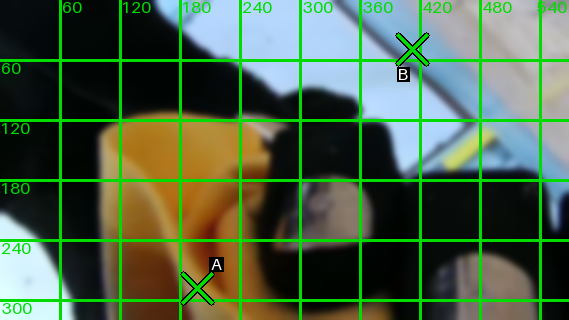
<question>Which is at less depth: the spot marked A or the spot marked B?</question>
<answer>The spot marked A</answer>
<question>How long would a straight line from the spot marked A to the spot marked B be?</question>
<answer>Around 57.7 cm</answer>
